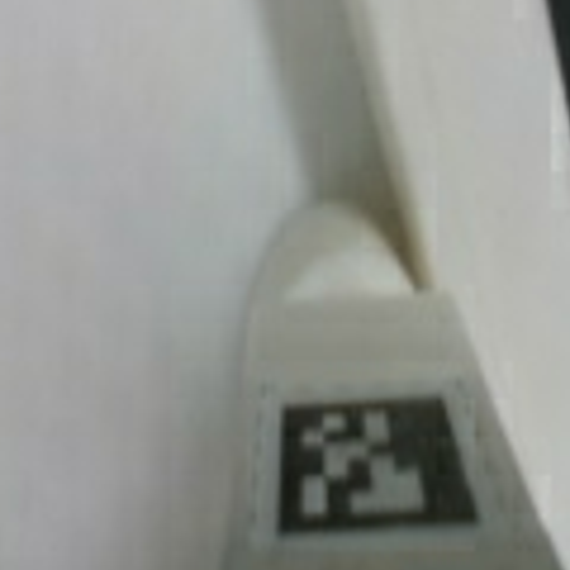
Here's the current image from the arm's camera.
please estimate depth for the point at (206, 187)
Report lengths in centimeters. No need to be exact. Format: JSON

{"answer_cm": 14}

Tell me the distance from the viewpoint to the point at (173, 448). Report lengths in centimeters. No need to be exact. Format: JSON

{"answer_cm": 15}

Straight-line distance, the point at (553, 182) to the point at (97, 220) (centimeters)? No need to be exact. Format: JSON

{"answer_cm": 8}

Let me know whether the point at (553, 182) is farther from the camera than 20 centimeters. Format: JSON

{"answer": false}

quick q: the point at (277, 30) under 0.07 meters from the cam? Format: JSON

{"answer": false}

